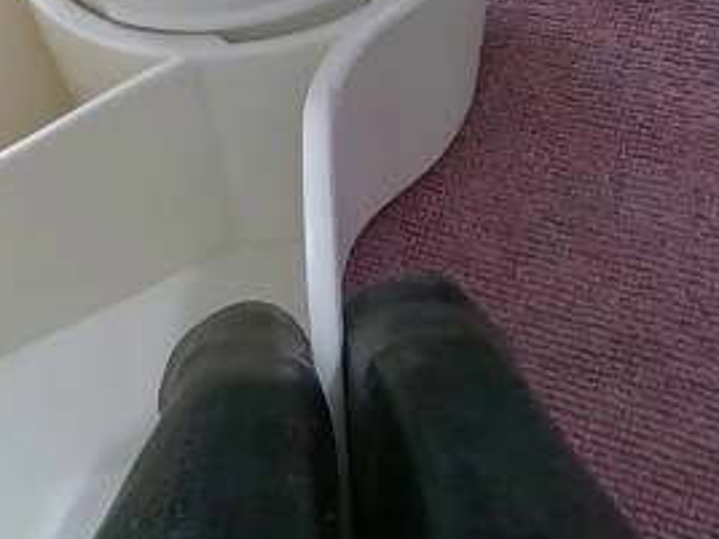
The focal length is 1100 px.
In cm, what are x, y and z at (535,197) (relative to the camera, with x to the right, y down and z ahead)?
(2.0, -0.8, 12.7)

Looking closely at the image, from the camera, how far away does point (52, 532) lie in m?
0.13

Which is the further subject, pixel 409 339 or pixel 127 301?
pixel 127 301

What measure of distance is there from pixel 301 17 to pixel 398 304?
0.119 feet

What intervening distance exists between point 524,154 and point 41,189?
0.06 meters

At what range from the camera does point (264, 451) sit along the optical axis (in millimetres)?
66

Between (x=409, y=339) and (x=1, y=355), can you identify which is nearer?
(x=409, y=339)

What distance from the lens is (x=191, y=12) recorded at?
0.11m

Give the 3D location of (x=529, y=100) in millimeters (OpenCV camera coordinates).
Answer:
(20, -20, 133)

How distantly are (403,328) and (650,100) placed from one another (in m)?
0.06

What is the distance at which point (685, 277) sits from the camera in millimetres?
121

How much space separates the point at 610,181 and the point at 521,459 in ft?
0.22

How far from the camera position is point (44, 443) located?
0.431 feet

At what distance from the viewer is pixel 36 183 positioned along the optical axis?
0.391 feet

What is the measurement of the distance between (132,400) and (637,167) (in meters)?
0.07

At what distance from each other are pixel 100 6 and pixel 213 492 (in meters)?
0.07

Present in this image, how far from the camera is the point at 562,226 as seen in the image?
12.5cm

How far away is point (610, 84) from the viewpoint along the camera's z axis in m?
0.14

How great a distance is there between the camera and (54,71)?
0.14m

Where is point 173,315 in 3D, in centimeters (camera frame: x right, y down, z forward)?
(-2.4, 0.6, 13.6)

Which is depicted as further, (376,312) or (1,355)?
(1,355)
